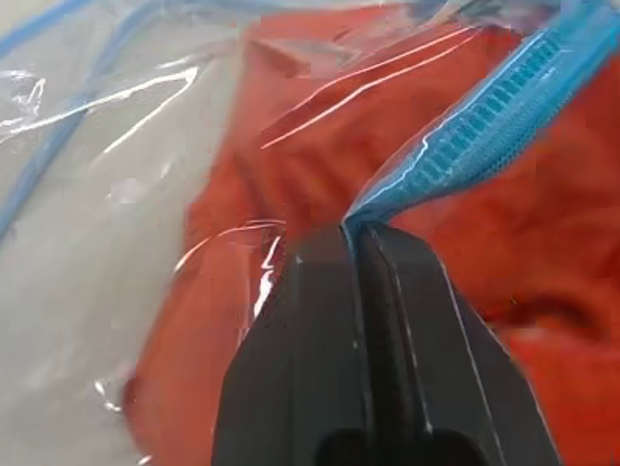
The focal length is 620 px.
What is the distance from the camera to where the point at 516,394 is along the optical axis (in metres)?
0.063

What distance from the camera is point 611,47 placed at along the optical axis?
120 mm

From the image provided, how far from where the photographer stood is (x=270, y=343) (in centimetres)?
6.6

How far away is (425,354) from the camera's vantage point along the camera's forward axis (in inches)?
2.50

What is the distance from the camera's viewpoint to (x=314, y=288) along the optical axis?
0.071 m

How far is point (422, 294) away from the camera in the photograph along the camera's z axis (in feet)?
0.234

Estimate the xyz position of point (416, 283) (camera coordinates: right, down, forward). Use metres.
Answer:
(0.012, 0.006, 0.073)

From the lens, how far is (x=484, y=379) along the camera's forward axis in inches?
2.49

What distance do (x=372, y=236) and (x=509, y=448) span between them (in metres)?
0.034

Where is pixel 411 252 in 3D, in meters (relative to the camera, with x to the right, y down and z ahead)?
(0.013, 0.002, 0.080)

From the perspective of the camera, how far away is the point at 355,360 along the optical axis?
6.3 cm

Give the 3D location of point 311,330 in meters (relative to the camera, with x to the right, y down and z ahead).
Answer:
(0.000, 0.010, 0.065)

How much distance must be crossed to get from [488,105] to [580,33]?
33mm

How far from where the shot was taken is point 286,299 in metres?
0.071
